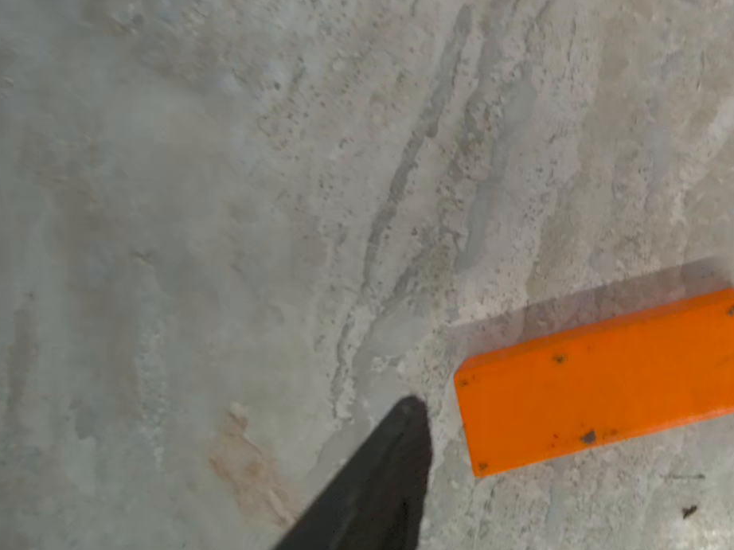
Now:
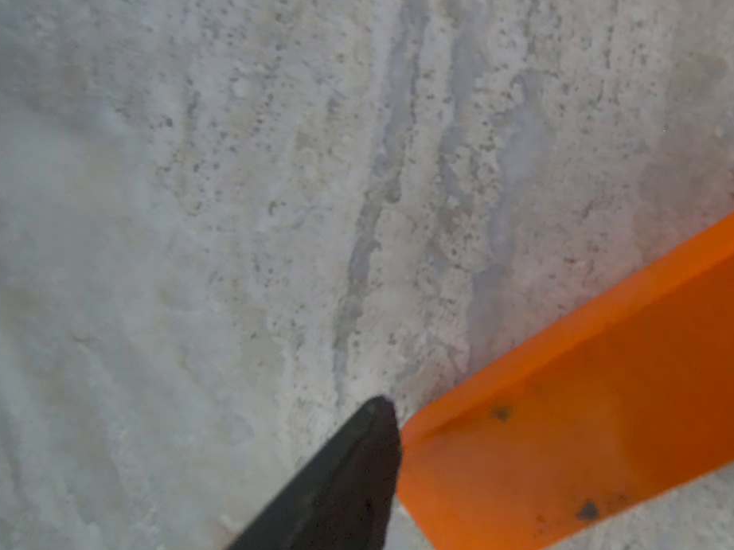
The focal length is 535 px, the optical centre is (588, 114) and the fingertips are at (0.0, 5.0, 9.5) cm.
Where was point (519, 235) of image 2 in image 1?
[510, 155]
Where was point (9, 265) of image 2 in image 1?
[92, 194]
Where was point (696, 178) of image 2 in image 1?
[612, 120]
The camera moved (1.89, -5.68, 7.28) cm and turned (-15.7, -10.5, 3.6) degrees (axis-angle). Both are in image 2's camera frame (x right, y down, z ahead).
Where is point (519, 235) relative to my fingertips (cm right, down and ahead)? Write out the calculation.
Same point in image 1: (510, 155)
Lens distortion: small
Without the rotation = (510, 155) rotated by (15.7, 10.5, -3.6) degrees = (607, 9)
Parallax in y = 9 - 235 = -226 px
Pixels from centre = 9 - 114 = -105 px
Depth = (focal length · move down - pixels from centre · move ahead) / parallax = (535 · (-5.68) - (-105) · 7.28) / (-226) = (-3038.8 - (-764.4)) / (-226) = -2274.4 / (-226) = 10.1 cm
Right of the camera ≈ -1.3 cm
Down from the camera ≈ 2.1 cm
Offset = (right, down, depth) - fingertips = (-1.3, 2.1, 10.1) - (0.0, 5.0, 9.5) = (-1.3, -2.9, 0.6) cm
Is that point where the fingertips would close? no
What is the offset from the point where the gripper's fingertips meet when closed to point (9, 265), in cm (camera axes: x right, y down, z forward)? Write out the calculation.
Same point in image 1: (92, 194)
Lens distortion: small
Without the rotation = (92, 194) rotated by (15.7, 10.5, -3.6) degrees = (253, 69)
Parallax in x = 253 - 9 = 244 px
Pixels from centre = 253 - 588 = -335 px
Depth = (focal length · move right - pixels from centre · move ahead) / parallax = (535 · 1.89 - (-335) · 7.28) / 244 = (1011.15 - (-2438.8)) / 244 = 3449.95 / 244 = 14.1 cm
Right of the camera ≈ -15.3 cm
Down from the camera ≈ 3.7 cm
Offset = (right, down, depth) - fingertips = (-15.3, 3.7, 14.1) - (0.0, 5.0, 9.5) = (-15.3, -1.3, 4.6) cm
Is that point where the fingertips would close? no
